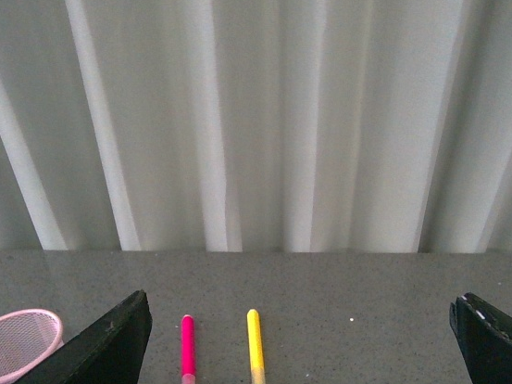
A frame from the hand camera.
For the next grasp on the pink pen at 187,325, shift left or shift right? left
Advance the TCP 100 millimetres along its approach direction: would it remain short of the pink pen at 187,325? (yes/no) yes
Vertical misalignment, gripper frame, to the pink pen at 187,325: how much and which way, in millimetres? 290 down
